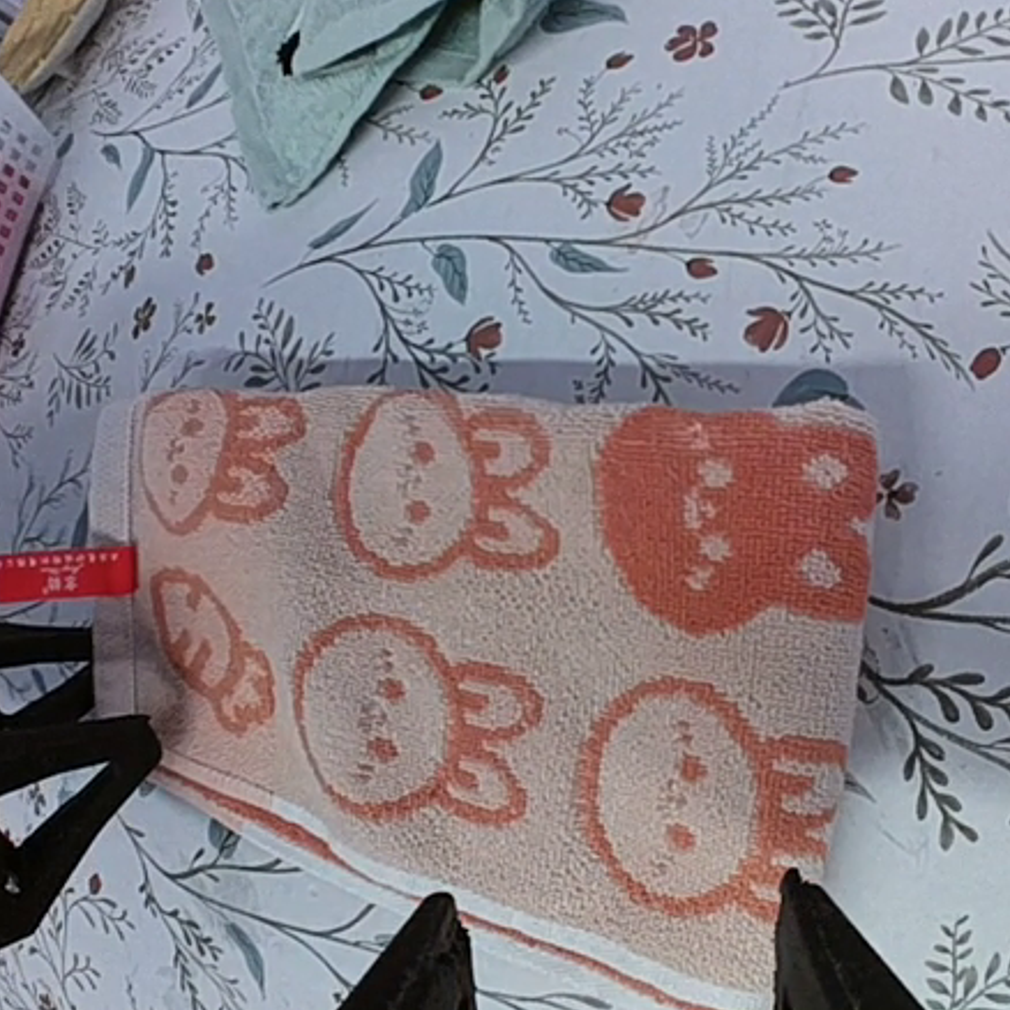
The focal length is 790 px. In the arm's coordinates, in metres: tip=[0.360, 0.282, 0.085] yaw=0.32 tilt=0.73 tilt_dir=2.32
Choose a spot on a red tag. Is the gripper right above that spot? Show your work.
Red tag: at (93, 573)
Spot straight below the gripper: (722, 842)
Gap right in the picture ≈ -0.192 m
Gap up in the picture ≈ 0.065 m
Picture right, in the arm's axes = (cos(yaw), sin(yaw)) = (cos(0.32), sin(0.32)) = (0.949, 0.315)
Picture up, in the arm's axes = (-sin(yaw), cos(yaw)) = (-0.315, 0.949)
Move = gap right · picture right + gap up · picture up = -0.192 · (0.949, 0.315) + 0.065 · (-0.315, 0.949) = (-0.203, 0.001) m
New position = tip + move = (0.360, 0.282) + (-0.203, 0.001) = (0.157, 0.283) m
Length of the move = √((-0.203)² + 0.001²) = 0.203 m
Lined up (within 0.02 m)? 0.203 ≥ 0.02, so no
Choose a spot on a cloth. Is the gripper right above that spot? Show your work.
Cloth: at (508, 653)
Spot straight below the gripper: (722, 842)
Gap right in the picture ≈ -0.049 m
Gap up in the picture ≈ 0.039 m
Picture right, in the arm's axes = (cos(yaw), sin(yaw)) = (cos(0.32), sin(0.32)) = (0.949, 0.315)
Picture up, in the arm's axes = (-sin(yaw), cos(yaw)) = (-0.315, 0.949)
Move = gap right · picture right + gap up · picture up = -0.049 · (0.949, 0.315) + 0.039 · (-0.315, 0.949) = (-0.059, 0.022) m
New position = tip + move = (0.360, 0.282) + (-0.059, 0.022) = (0.301, 0.304) m
Length of the move = √((-0.059)² + 0.022²) = 0.063 m
Lined up (within 0.02 m)? 0.063 ≥ 0.02, so no
